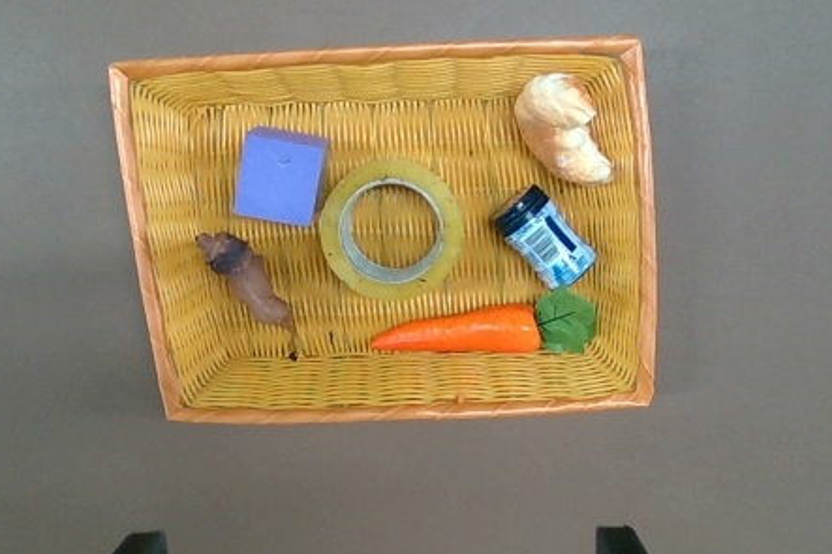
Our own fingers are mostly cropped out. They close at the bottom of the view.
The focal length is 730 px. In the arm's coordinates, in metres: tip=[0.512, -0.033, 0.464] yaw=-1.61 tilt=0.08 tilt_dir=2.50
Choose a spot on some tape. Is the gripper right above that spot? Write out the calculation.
Tape: at (384, 282)
Spot straight below the gripper: (437, 255)
Error right in the picture ≈ -0.043 m
Error up in the picture ≈ -0.022 m
Picture right, in the arm's axes = (cos(yaw), sin(yaw)) = (cos(-1.61), sin(-1.61)) = (-0.039, -0.999)
Picture up, in the arm's axes = (-sin(yaw), cos(yaw)) = (0.999, -0.039)
Move = error right × picture right + error up × picture up = -0.043 × (-0.039, -0.999) + (-0.022) × (0.999, -0.039) = (-0.020, 0.044) m
New position = tip + move = (0.512, -0.033) + (-0.020, 0.044) = (0.492, 0.011) m
Length of the move = √((-0.020)² + 0.044²) = 0.048 m
Lined up (within 0.02 m)? 0.048 ≥ 0.02, so no
